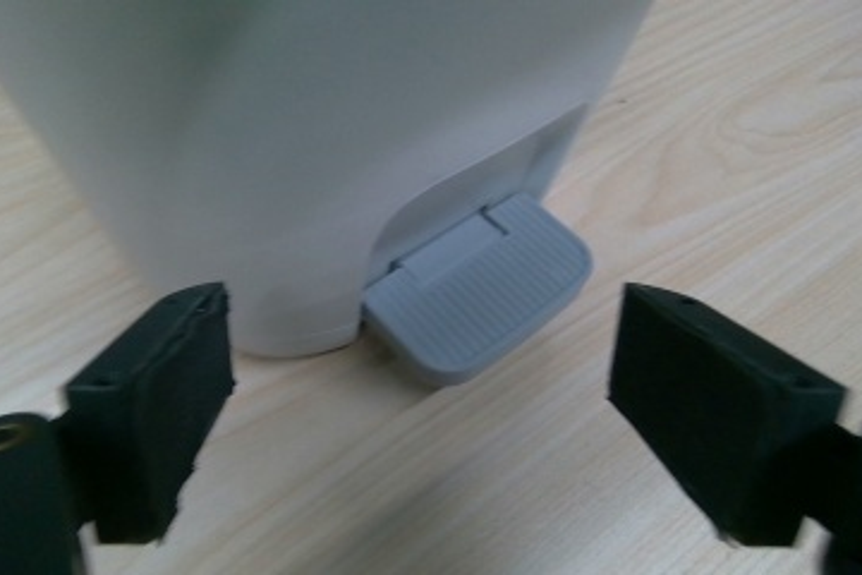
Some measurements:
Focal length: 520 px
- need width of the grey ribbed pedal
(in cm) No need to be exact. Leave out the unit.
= 4
